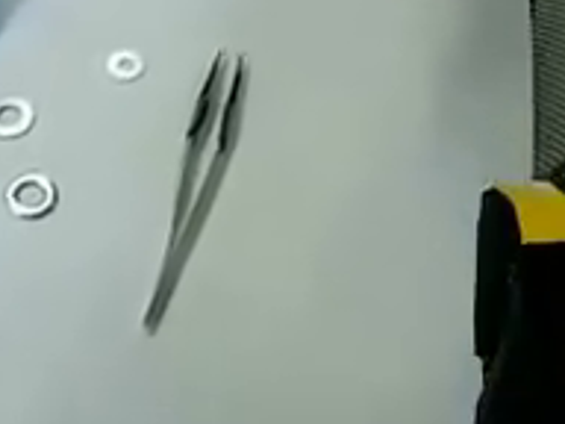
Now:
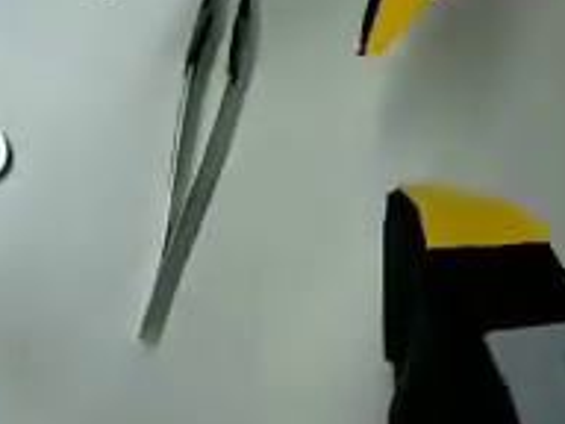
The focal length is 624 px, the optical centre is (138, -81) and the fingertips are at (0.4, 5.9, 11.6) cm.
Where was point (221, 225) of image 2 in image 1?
[207, 250]
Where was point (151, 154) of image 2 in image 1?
[159, 199]
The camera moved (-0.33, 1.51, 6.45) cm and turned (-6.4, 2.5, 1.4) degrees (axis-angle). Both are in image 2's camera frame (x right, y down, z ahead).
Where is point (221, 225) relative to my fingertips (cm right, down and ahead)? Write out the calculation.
Match in image 1: (207, 250)
Lens distortion: too large to triangulate
Depth ≈ 14.4 cm
Right of the camera ≈ 2.1 cm
Down from the camera ≈ 7.8 cm
From the fingertips = (right, down, depth) − fingertips = (2.1, 7.8, 14.4) − (0.4, 5.9, 11.6) = (1.7, 1.9, 2.8) cm
Is that point where the fingertips would close? no
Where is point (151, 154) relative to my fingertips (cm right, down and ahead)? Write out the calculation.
Match in image 1: (159, 199)
Lens distortion: too large to triangulate
Depth ≈ 15.9 cm
Right of the camera ≈ 0.4 cm
Down from the camera ≈ 6.3 cm
From the fingertips = (right, down, depth) − fingertips = (0.4, 6.3, 15.9) − (0.4, 5.9, 11.6) = (0.0, 0.4, 4.3) cm
Is that point where the fingertips would close? no
